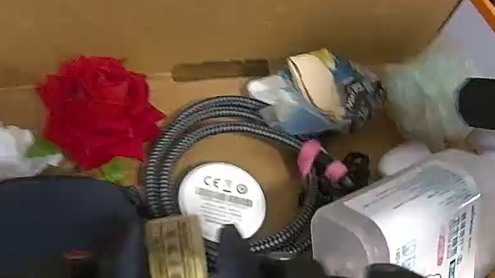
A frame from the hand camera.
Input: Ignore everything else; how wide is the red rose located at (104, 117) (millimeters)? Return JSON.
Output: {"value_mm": 47}
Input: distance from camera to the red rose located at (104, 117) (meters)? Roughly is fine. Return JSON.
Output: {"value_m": 0.21}
